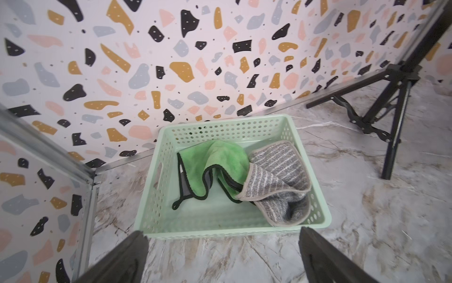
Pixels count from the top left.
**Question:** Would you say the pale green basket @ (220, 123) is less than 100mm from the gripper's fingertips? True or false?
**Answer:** False.

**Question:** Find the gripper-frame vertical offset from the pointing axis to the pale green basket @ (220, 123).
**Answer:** Down: 45mm.

